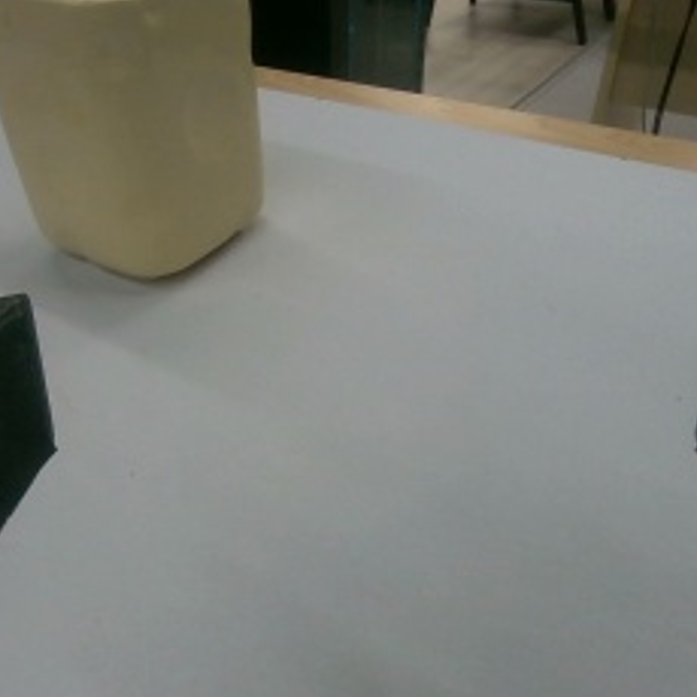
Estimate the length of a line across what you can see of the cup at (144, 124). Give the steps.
True span ~ 10.0 cm
Opposite edges: (1, 124), (259, 124)
Span in the image = 259 - 1 = 258 px
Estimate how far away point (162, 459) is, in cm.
20.2
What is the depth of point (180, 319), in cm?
25.8
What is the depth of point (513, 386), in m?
0.223
